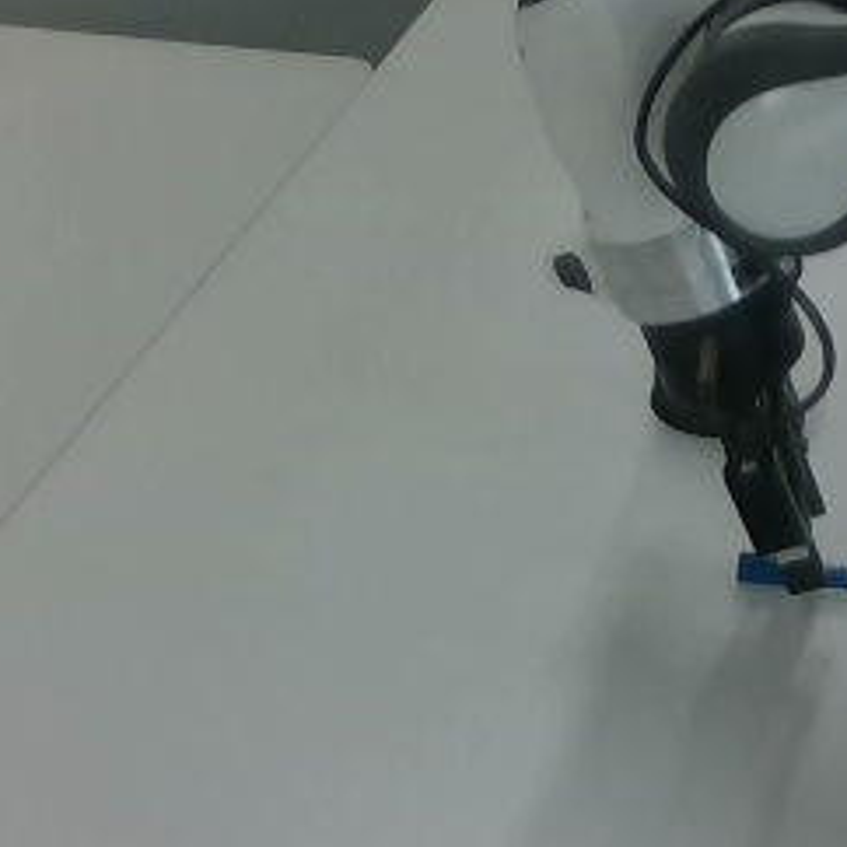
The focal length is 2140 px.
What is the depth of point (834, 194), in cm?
88.2
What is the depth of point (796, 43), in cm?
86.7
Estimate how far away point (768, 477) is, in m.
1.048
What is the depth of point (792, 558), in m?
1.103
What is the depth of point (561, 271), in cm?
110.6
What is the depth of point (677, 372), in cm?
106.7
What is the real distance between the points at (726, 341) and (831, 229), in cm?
15.1
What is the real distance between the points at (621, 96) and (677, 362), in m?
0.149
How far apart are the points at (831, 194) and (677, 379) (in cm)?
20.2
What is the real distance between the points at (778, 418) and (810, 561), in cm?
7.8
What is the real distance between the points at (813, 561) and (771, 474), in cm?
8.3
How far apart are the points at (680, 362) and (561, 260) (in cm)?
8.8
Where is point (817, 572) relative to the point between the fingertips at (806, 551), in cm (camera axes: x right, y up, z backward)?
-0.3, -1.1, 3.8
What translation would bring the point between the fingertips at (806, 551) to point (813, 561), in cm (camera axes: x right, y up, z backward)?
-0.6, -0.5, 4.2
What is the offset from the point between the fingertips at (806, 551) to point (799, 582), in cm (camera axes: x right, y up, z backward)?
-1.2, -1.6, 3.9
